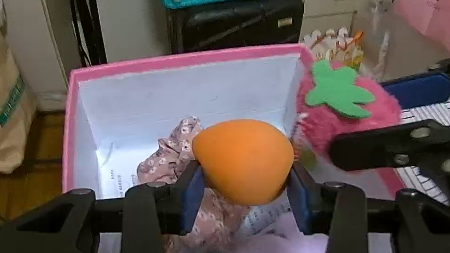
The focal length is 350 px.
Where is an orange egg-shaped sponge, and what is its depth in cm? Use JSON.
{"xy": [247, 157], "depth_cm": 14.2}
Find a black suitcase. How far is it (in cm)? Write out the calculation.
Pixel: (265, 19)
Edges: (167, 23), (303, 10)
Size in pixels = √((303 - 167)² + (23 - 10)²) = 137 px
True size ≈ 36.8 cm
Depth = focal length × true size / size in pixels = 350 × 36.8 / 137 = 94.0 cm
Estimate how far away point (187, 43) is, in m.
0.837
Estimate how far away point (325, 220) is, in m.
0.104
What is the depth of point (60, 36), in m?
1.058
